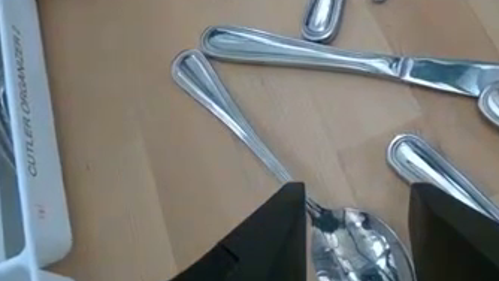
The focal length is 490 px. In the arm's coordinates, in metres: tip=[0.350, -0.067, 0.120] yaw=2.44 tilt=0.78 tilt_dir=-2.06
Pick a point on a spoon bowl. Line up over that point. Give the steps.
Spoon bowl: pixel (357, 265)
Going straight down, the gripper lands at: (386, 269)
Gap right in the image ~ -0.012 m
Gap up in the image ~ 0.002 m
Image right, in the arm's axes = (cos(yaw), sin(yaw)) = (cos(2.44), sin(2.44)) = (-0.764, 0.645)
Image up, in the arm's axes = (-sin(yaw), cos(yaw)) = (-0.645, -0.764)
Move = gap right * image right + gap up * image up = -0.012 * (-0.764, 0.645) + 0.002 * (-0.645, -0.764) = (0.008, -0.009) m
New position = tip + move = (0.350, -0.067) + (0.008, -0.009) = (0.358, -0.076) m
Length of the move = sqrt(0.008**2 + (-0.009)**2) = 0.012 m
Lined up already (within 0.02 m)? 0.012 < 0.02, so yes
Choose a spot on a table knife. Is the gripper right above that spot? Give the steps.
Table knife: pixel (417, 70)
Going straight down, the gripper lands at: (386, 269)
Gap right in the image ~ 0.020 m
Gap up in the image ~ 0.098 m
Image right, in the arm's axes = (cos(yaw), sin(yaw)) = (cos(2.44), sin(2.44)) = (-0.764, 0.645)
Image up, in the arm's axes = (-sin(yaw), cos(yaw)) = (-0.645, -0.764)
Move = gap right * image right + gap up * image up = 0.020 * (-0.764, 0.645) + 0.098 * (-0.645, -0.764) = (-0.078, -0.062) m
New position = tip + move = (0.350, -0.067) + (-0.078, -0.062) = (0.272, -0.129) m
Length of the move = sqrt((-0.078)**2 + (-0.062)**2) = 0.100 m
Lined up (within 0.02 m)? 0.100 >= 0.02, so no
